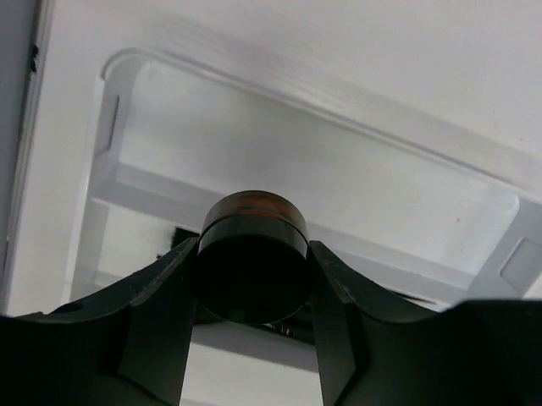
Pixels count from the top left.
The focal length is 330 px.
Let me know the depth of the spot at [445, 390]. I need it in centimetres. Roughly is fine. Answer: It's about 4 cm away.
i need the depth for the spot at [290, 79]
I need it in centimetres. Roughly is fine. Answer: Its depth is about 19 cm.
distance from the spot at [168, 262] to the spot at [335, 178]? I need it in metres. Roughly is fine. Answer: Around 0.13 m, point to point.
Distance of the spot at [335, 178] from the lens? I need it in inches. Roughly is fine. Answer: Looks like 8 in.
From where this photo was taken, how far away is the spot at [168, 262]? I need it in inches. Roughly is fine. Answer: Its depth is about 4 in.
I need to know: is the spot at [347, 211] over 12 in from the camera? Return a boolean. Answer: false
